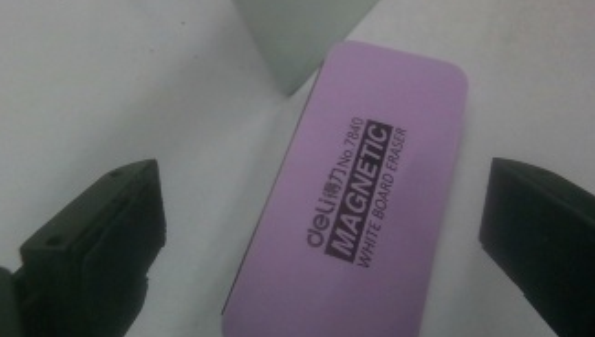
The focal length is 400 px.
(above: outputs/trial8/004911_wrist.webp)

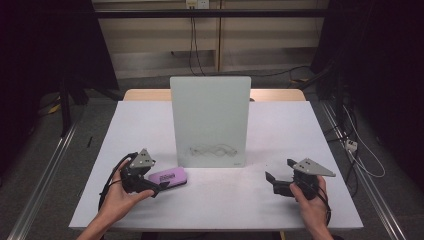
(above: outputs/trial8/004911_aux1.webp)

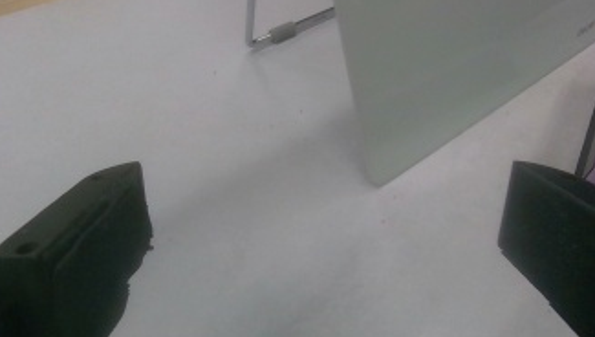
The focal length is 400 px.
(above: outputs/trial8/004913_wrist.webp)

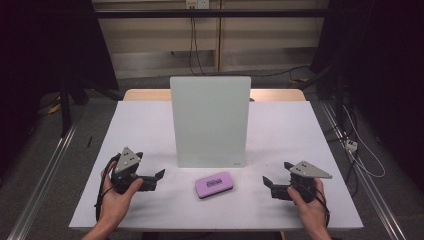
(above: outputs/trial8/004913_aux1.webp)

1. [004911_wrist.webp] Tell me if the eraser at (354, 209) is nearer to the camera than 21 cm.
yes
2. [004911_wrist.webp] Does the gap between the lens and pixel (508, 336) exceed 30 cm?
no
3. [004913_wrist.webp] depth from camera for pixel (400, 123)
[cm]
19.1 cm
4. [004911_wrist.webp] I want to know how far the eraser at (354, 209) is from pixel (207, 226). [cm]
5.7 cm
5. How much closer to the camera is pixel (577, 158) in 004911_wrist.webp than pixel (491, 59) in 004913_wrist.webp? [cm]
5.7 cm
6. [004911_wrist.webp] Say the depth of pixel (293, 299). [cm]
11.1 cm
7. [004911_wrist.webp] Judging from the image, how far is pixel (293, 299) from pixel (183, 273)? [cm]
4.9 cm
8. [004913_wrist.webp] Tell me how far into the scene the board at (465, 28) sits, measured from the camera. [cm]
19.4 cm
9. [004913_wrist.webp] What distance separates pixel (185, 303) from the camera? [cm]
16.5 cm
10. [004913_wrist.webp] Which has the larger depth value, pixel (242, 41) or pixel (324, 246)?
pixel (242, 41)
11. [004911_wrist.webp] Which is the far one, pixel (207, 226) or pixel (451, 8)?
pixel (451, 8)
